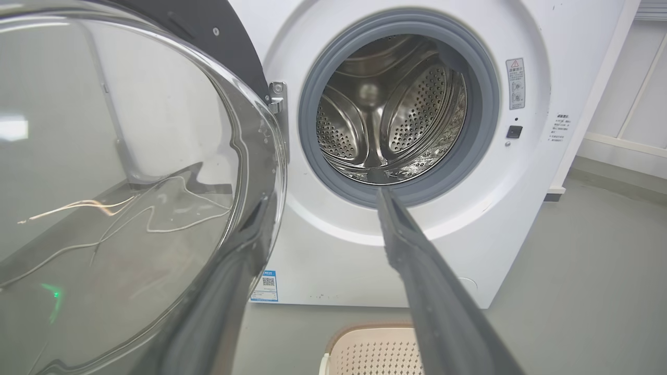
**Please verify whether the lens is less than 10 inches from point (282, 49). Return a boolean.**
false

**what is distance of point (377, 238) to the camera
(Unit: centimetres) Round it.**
approx. 54 centimetres

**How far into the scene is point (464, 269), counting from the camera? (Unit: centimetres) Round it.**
approx. 57 centimetres

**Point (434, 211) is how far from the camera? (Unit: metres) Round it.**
approx. 0.52 metres

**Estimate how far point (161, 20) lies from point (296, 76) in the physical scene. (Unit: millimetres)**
approx. 221 millimetres

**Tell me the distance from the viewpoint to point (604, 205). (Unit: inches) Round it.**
approx. 44 inches

